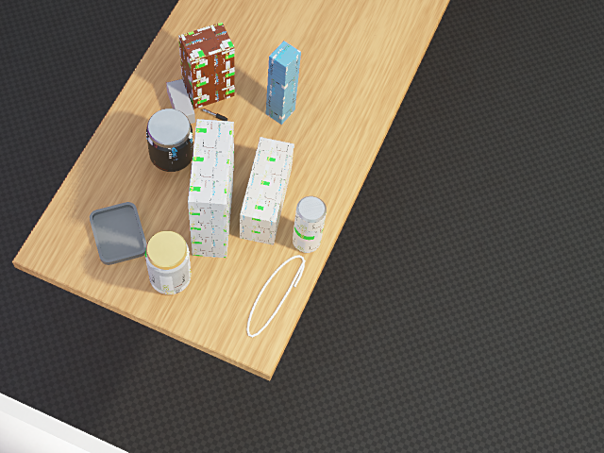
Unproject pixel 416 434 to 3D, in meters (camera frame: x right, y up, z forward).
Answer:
(0.269, -0.489, 2.325)

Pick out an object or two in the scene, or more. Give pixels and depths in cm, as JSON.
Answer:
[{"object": "box", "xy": [211, 188], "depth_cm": 164.3}]

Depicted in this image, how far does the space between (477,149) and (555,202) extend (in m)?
0.252

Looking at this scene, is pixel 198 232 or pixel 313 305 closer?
pixel 198 232

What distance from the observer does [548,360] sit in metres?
2.427

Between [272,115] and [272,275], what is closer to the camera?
[272,275]

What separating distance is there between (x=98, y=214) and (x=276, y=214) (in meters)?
0.342

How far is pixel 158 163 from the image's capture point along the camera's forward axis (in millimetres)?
1875

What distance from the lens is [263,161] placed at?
71.19 inches

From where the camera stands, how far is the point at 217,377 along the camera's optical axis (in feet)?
7.726

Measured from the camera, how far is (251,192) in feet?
5.837

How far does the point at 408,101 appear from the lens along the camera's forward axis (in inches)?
107.82

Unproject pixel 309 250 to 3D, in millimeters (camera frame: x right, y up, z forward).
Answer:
(13, -44, 1826)

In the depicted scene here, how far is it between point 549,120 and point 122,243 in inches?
55.46

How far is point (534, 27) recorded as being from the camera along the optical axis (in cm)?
288.1

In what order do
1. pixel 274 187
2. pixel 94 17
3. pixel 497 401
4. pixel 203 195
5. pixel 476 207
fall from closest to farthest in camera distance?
pixel 203 195 → pixel 274 187 → pixel 497 401 → pixel 476 207 → pixel 94 17

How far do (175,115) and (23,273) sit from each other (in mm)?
822

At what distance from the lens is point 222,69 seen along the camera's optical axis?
188.2 centimetres
